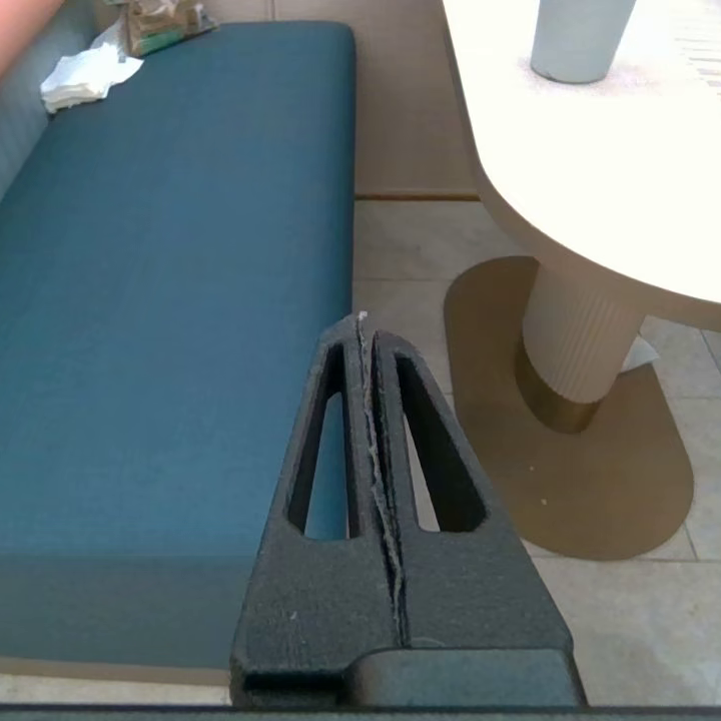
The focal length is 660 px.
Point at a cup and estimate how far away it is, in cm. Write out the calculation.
Location: (580, 40)
Edge pixels: (535, 42), (620, 42)
Span in the image = 620 - 535 = 85 px
True span ≈ 6.0 cm
Distance = focal length · true span / span in the image = 660 · 6.0 / 85 = 46.6 cm
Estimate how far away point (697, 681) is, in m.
0.89
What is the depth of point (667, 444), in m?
1.12
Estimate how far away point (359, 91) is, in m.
1.44
